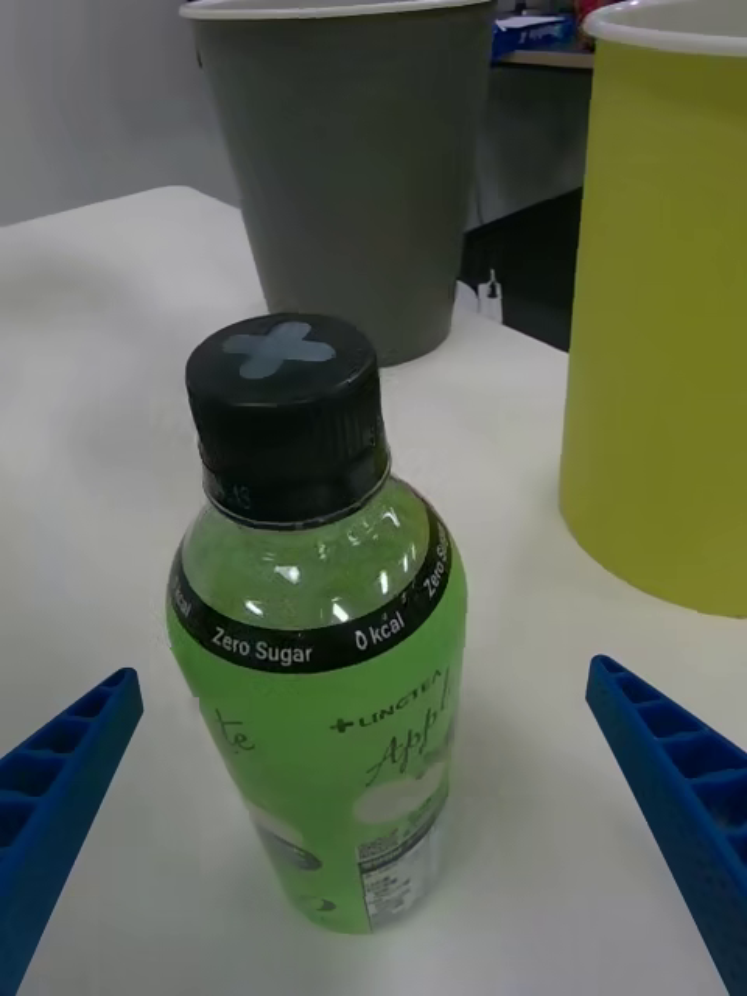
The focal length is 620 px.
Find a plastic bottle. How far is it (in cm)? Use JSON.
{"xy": [312, 623], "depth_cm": 10.3}
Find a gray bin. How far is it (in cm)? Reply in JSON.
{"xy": [350, 171], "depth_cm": 37.7}
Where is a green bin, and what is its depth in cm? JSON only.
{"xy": [662, 312], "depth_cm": 22.3}
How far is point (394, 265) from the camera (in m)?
0.428
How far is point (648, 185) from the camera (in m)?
0.204
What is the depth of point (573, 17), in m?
1.954
